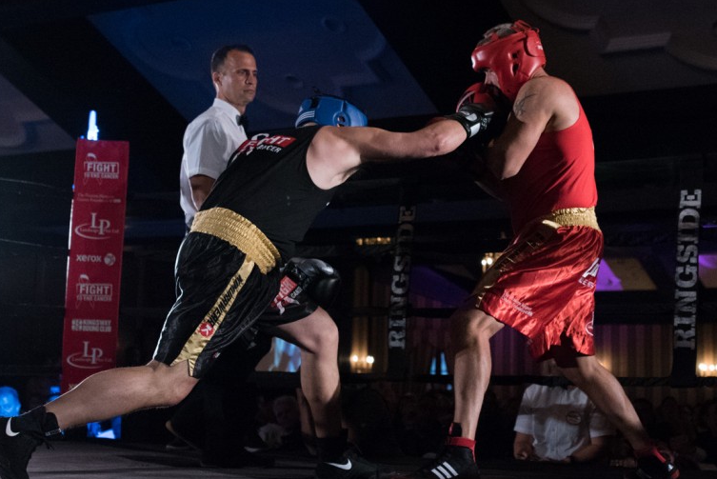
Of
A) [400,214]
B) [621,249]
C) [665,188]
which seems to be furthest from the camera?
[621,249]

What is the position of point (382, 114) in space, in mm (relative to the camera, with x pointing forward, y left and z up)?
(5063, -143, 742)

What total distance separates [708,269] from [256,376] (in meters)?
7.87

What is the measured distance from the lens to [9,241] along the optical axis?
166 inches

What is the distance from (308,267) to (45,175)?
433 centimetres

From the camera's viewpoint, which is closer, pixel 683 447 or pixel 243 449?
pixel 243 449

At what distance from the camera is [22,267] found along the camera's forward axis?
8.73 metres

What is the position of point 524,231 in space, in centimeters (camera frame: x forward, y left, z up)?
(237, -47, 2)

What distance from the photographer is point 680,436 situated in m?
3.86

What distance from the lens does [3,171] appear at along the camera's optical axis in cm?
644

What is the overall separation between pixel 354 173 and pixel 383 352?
8.58m

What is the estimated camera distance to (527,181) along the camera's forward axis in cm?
243

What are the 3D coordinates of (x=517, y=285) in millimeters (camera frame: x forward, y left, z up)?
(2224, -421, -121)

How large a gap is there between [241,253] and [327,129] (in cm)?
38

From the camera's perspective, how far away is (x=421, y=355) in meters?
11.0

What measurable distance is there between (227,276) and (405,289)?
2.37 meters

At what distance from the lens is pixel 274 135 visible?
2206 millimetres

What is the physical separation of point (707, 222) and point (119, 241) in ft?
10.0

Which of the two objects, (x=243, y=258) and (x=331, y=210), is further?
(x=331, y=210)

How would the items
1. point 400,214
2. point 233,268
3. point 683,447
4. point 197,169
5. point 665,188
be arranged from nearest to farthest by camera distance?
point 233,268
point 197,169
point 683,447
point 400,214
point 665,188

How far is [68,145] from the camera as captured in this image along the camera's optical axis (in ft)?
20.3

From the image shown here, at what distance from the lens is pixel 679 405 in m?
5.69

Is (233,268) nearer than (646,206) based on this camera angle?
Yes
